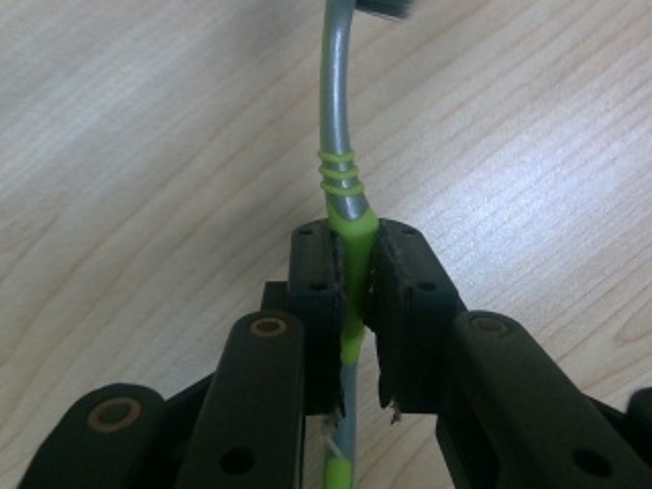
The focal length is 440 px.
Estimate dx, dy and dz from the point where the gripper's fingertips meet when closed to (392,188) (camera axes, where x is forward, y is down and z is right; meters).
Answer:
(0.013, -0.024, 0.013)

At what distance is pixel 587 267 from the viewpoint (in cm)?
13.5

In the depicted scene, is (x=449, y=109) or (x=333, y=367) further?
(x=449, y=109)

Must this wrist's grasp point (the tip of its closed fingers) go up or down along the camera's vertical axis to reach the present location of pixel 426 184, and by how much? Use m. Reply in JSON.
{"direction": "up", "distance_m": 0.025}

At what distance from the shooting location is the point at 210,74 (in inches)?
4.66

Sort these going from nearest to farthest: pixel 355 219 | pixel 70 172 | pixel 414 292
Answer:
pixel 414 292 < pixel 355 219 < pixel 70 172

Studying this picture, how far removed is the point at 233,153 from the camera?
12.2 centimetres

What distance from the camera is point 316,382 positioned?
8.1cm

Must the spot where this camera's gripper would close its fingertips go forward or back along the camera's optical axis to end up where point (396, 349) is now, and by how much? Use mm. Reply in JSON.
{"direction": "back", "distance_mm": 34}

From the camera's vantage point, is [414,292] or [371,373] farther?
[371,373]

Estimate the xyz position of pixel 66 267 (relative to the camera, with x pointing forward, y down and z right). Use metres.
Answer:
(0.122, 0.007, -0.074)

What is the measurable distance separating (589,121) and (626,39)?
24 mm

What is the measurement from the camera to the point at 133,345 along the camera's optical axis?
12.7 cm

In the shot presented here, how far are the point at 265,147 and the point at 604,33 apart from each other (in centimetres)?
10.0

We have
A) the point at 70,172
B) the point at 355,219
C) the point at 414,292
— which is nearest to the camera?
the point at 414,292

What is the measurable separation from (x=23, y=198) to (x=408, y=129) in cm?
10.8

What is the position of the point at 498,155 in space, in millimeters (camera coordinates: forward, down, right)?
(128, -25, 49)

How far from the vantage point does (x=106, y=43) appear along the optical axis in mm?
115

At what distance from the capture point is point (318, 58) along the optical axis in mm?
120

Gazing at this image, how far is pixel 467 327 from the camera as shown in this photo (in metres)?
0.073

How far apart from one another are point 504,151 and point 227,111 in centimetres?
7.9

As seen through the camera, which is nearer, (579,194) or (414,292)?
(414,292)

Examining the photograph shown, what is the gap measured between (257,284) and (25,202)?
0.068m

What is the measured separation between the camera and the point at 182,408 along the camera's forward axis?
0.065 metres

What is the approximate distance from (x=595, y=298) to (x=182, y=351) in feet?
0.413

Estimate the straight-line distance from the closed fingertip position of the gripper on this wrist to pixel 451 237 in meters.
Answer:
0.036

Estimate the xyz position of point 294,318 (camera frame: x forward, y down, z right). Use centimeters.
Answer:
(7.5, 1.3, -0.5)
